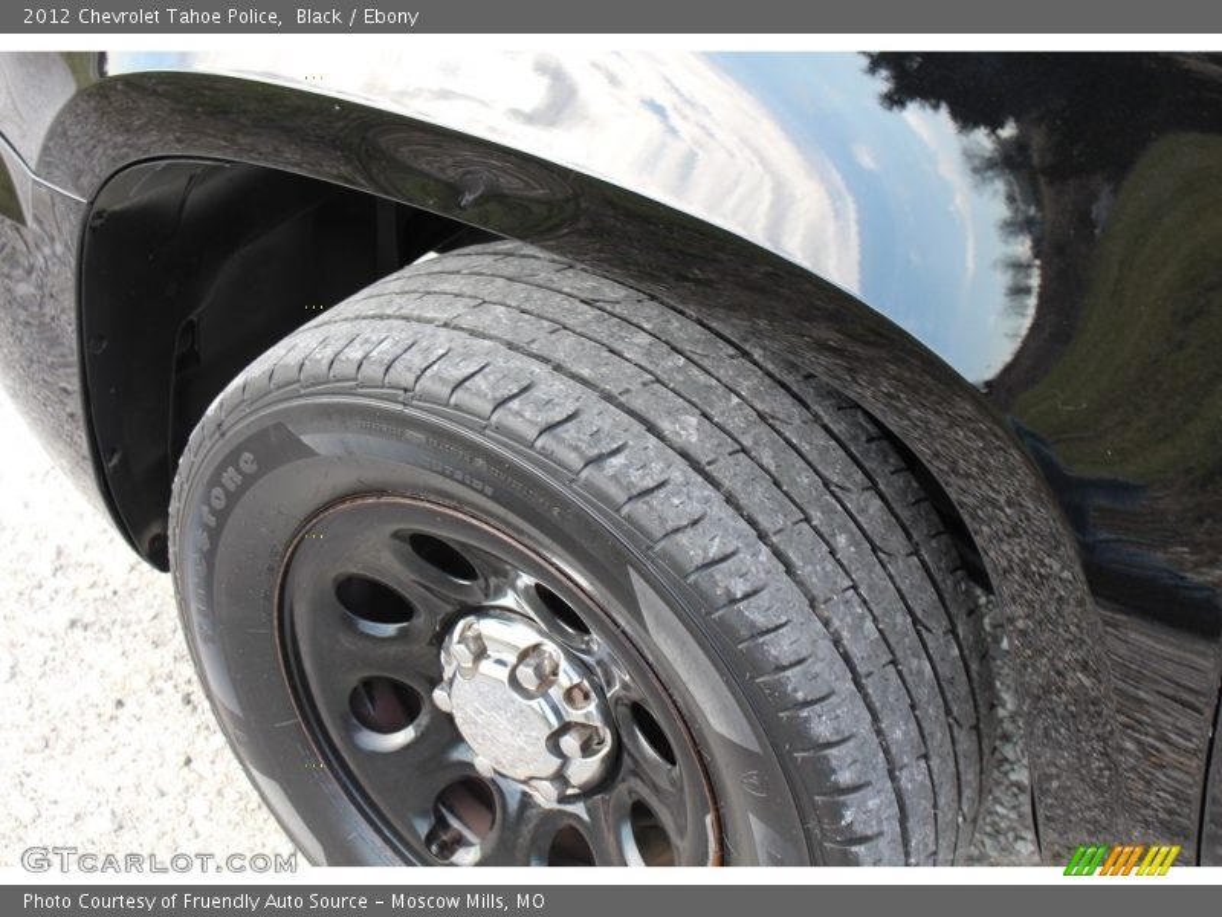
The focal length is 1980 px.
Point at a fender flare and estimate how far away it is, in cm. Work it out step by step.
Position in the image: (724, 303)
Opposite edges: (106, 81), (1099, 624)
Span in pixels = √((1099 - 106)² + (624 - 81)²) = 1132 px
Physical span ≈ 82.3 cm
Distance from the camera = focal length · physical span / span in pixels = 1980 · 82.3 / 1132 = 144.0 cm
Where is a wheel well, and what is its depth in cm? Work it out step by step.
Position in the image: (232, 306)
Opposite edges: (80, 294), (929, 471)
Span in pixels = √((929 - 80)² + (471 - 294)²) = 867 px
Physical span ≈ 83.0 cm
Distance from the camera = focal length · physical span / span in pixels = 1980 · 83.0 / 867 = 189.6 cm
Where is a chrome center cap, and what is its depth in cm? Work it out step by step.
Position in the image: (524, 705)
Opposite edges: (454, 625), (593, 784)
Span in pixels = √((593 - 454)² + (784 - 625)²) = 211 px
Physical span ≈ 17.9 cm
Distance from the camera = focal length · physical span / span in pixels = 1980 · 17.9 / 211 = 168.0 cm
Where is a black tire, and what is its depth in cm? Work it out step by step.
Position in the image: (648, 500)
Opposite edges: (220, 396), (990, 683)
Span in pixels = √((990 - 220)² + (683 - 396)²) = 822 px
Physical span ≈ 63.7 cm
Distance from the camera = focal length · physical span / span in pixels = 1980 · 63.7 / 822 = 153.4 cm
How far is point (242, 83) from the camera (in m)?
1.503
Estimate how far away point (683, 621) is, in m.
1.478
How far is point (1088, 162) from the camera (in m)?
1.286
